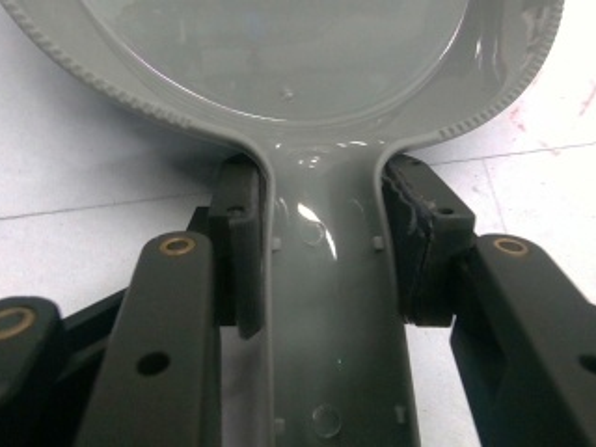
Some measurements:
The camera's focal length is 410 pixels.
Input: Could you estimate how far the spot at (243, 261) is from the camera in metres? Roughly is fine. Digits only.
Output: 0.08
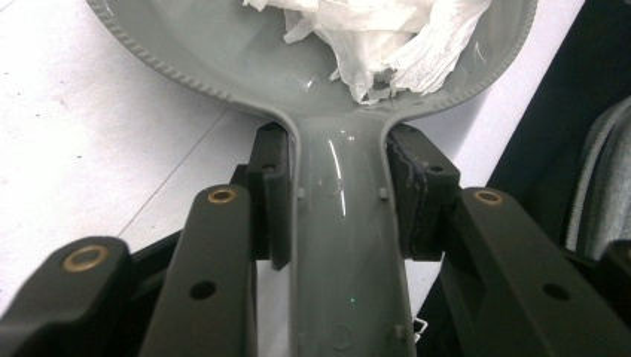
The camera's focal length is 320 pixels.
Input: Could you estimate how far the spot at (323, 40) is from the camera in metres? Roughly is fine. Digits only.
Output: 0.12
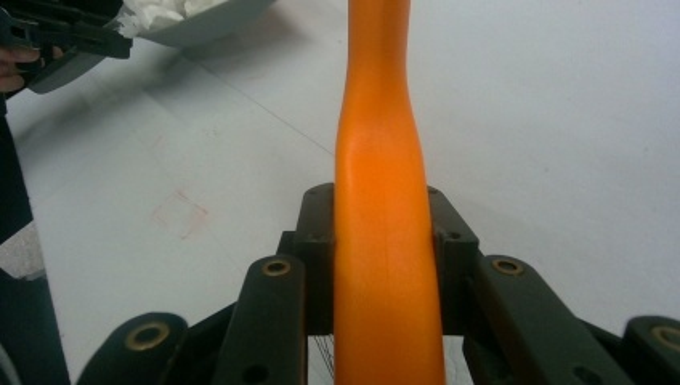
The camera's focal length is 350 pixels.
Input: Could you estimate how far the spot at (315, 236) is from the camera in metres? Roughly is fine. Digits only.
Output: 0.08
